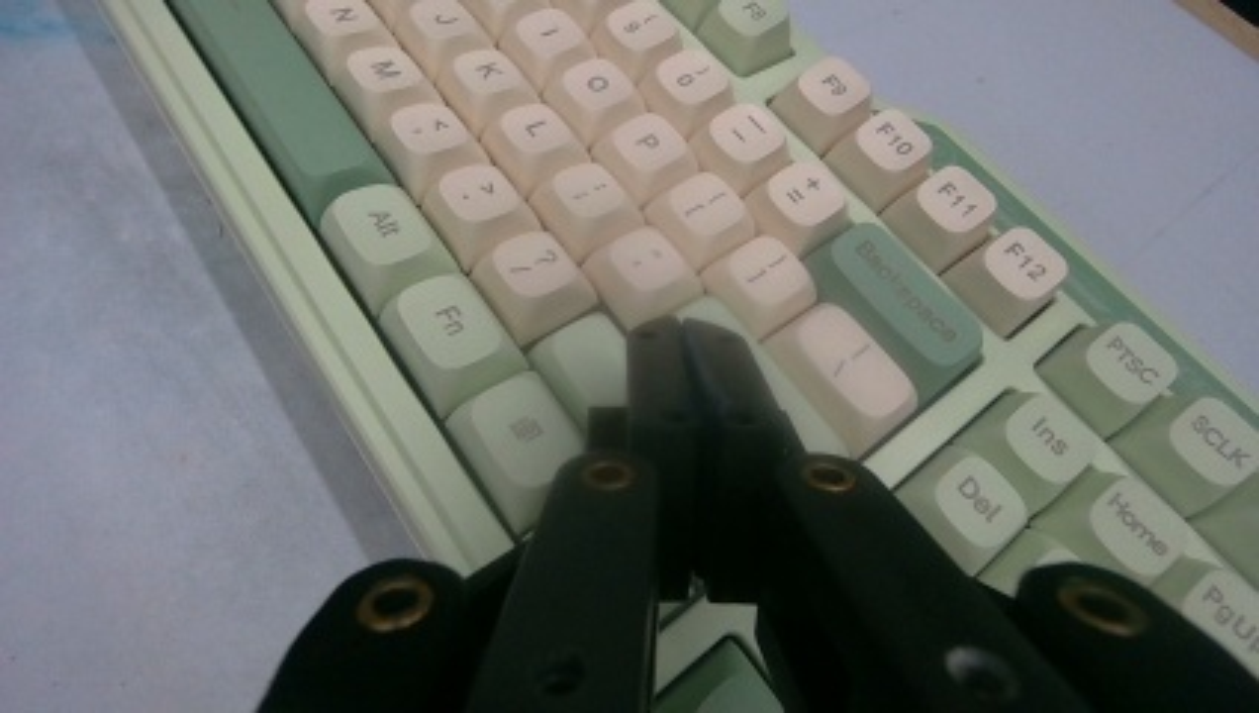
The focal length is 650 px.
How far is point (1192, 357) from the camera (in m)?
0.136
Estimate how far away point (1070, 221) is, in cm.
20.3
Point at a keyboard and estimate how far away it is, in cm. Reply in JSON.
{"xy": [512, 173], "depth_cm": 13.0}
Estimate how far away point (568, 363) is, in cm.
10.9
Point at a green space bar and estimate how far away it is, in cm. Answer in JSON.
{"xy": [322, 155], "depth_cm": 12.1}
